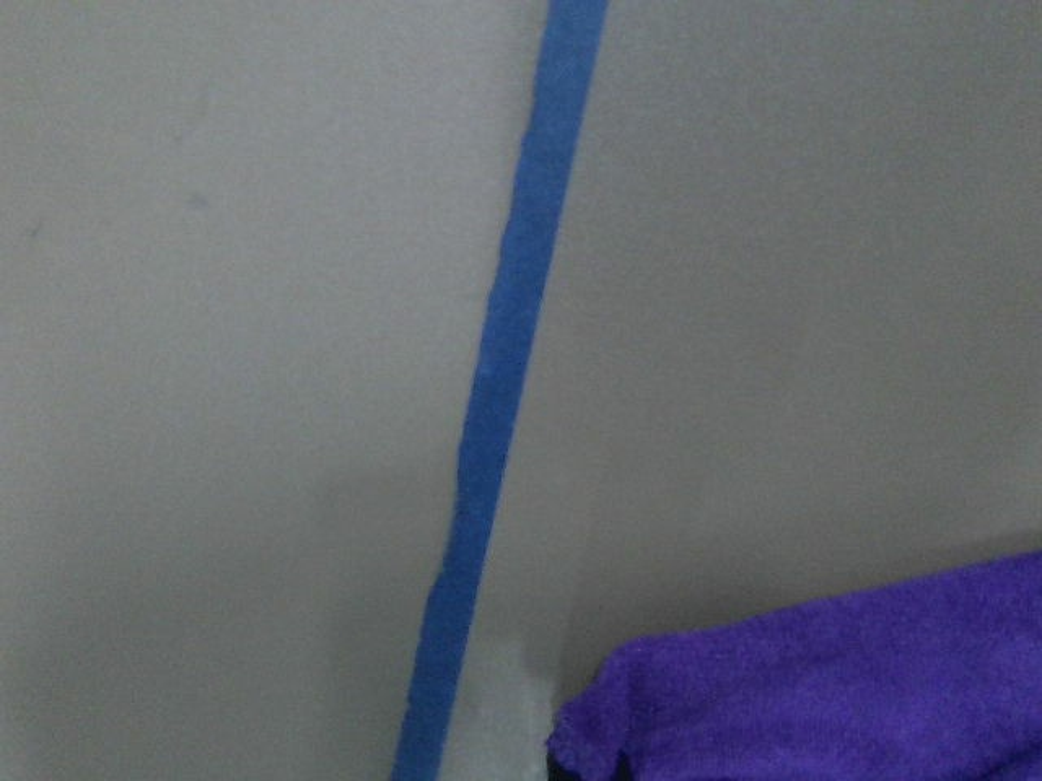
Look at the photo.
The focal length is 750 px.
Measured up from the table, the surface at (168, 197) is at 0.00m.
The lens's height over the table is 0.14m.
